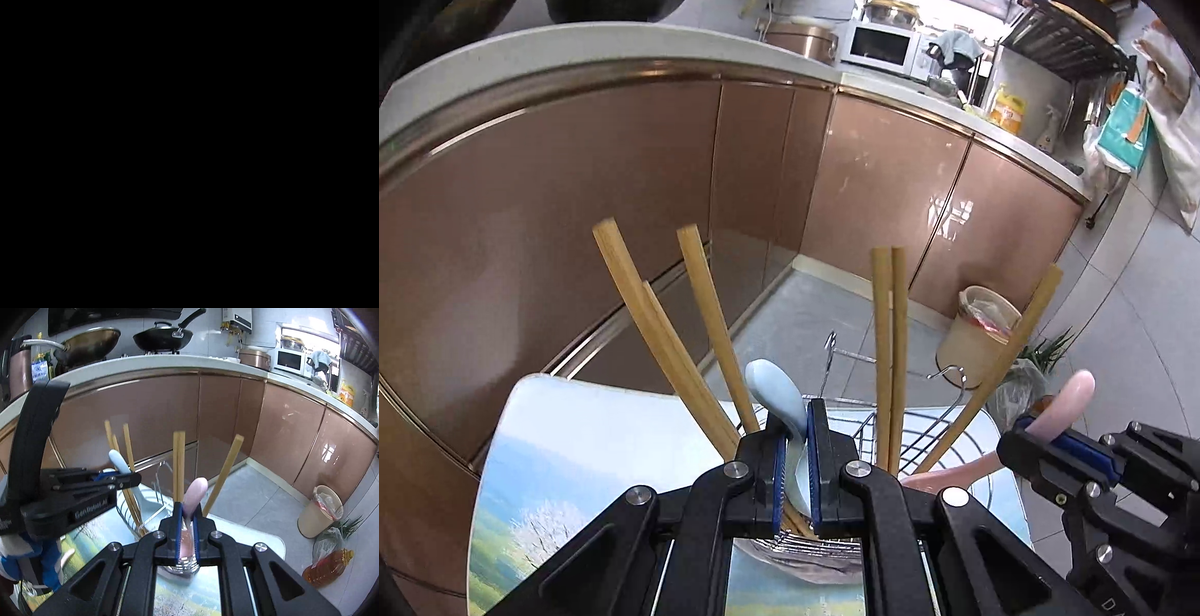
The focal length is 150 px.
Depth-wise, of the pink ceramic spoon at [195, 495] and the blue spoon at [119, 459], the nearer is the pink ceramic spoon.
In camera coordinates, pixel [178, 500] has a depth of 193 mm.
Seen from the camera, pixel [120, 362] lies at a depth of 299 mm.
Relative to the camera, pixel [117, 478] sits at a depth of 145 mm.
